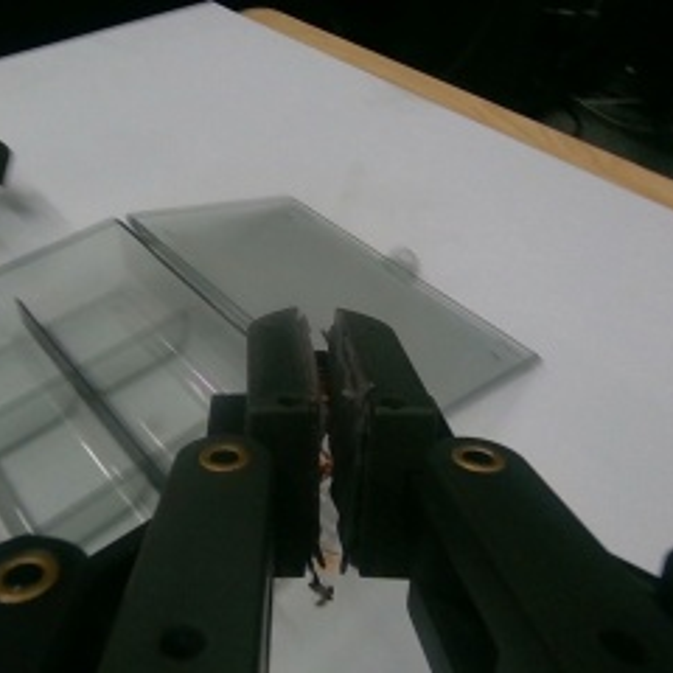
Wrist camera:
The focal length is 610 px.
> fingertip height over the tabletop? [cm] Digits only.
14.3
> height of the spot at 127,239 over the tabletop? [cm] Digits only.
4.1
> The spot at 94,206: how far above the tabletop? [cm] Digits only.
0.0
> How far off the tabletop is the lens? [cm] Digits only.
22.8
